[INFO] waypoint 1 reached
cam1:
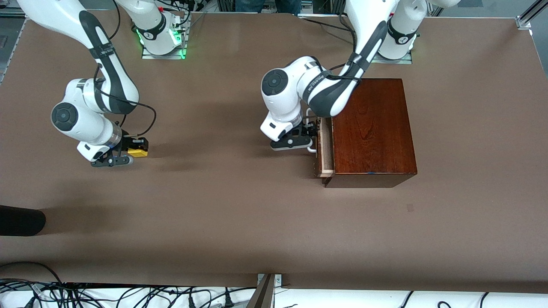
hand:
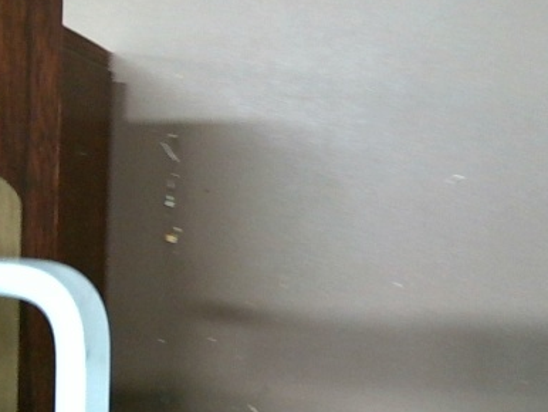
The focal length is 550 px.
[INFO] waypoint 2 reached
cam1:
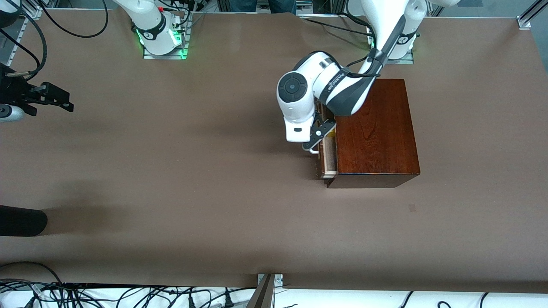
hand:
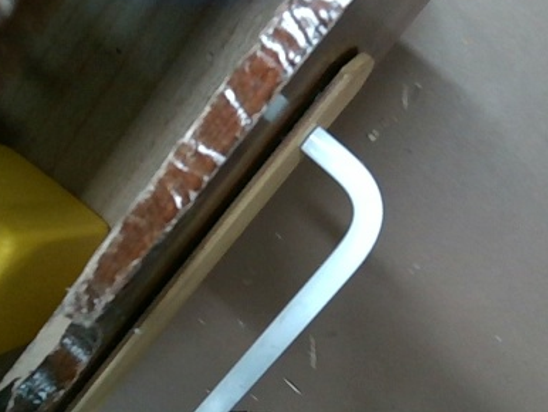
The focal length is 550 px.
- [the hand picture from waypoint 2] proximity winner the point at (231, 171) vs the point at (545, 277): the point at (231, 171)
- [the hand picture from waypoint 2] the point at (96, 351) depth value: 5.3 in
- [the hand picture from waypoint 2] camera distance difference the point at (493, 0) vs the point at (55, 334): 5.5 in
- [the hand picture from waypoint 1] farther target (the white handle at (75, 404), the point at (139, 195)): the point at (139, 195)
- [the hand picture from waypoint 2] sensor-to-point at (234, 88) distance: 4.6 in
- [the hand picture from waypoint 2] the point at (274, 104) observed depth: 4.6 in
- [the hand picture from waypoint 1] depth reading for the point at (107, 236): 11.1 in
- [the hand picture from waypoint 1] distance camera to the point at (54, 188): 7.2 in
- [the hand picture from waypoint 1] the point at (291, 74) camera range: 10.6 in
